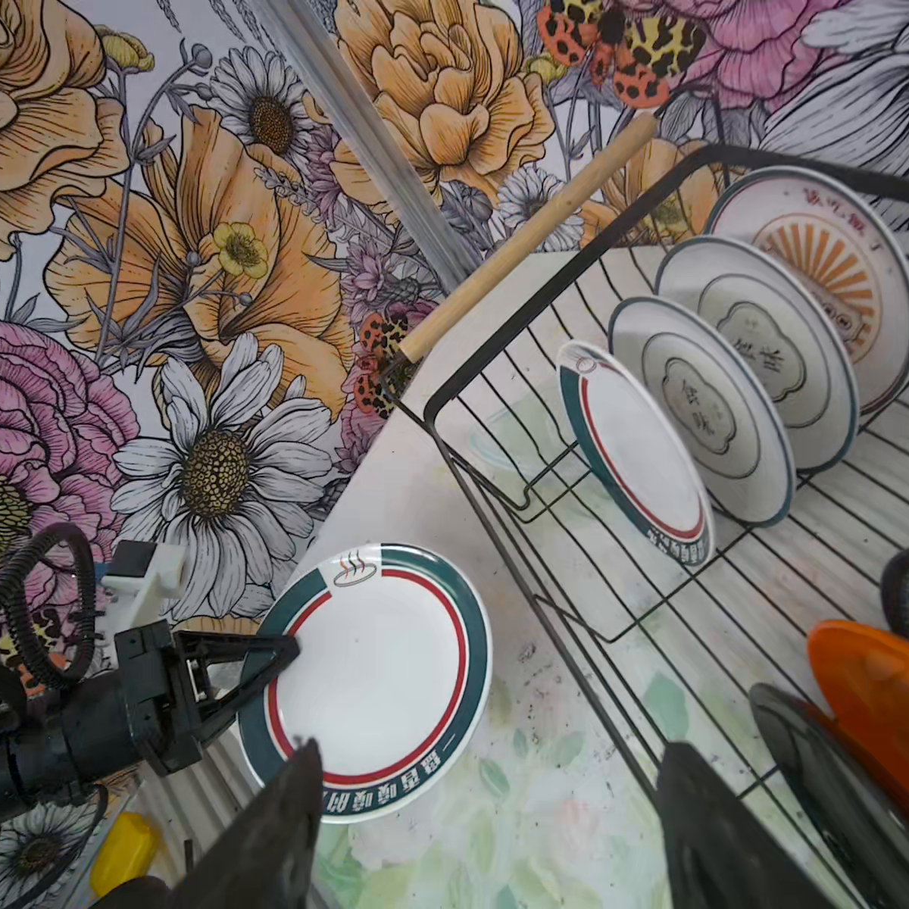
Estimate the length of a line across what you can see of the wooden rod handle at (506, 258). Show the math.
Real size ≈ 25.0 cm
Edge pixels: (405, 355), (654, 118)
Size in pixels = sqrt((654 - 405)^2 + (355 - 118)^2) = 344 px
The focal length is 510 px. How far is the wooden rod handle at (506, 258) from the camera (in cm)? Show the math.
Depth = focal length * real size / size in pixels = 510 * 25.0 / 344 = 37.1 cm
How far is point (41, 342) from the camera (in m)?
0.501
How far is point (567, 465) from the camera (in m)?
0.520
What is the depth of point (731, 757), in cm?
33.6
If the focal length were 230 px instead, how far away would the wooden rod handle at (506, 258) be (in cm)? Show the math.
Depth = focal length * real size / size in pixels = 230 * 25.0 / 344 = 16.7 cm
